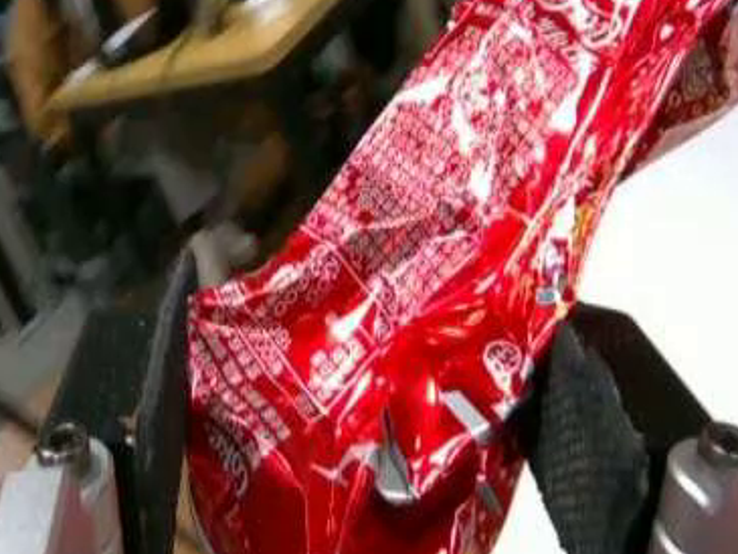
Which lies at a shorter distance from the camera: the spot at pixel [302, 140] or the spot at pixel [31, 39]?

Should be the spot at pixel [302, 140].

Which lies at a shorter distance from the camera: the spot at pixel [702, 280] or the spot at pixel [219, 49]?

Should be the spot at pixel [702, 280].

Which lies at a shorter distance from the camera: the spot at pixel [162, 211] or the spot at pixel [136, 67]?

Should be the spot at pixel [136, 67].

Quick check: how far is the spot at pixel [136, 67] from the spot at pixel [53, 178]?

Just about 2.0ft.

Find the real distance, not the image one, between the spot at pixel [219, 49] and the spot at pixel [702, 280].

roughly 3.7ft

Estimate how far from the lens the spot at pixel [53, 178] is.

That's 6.4ft.

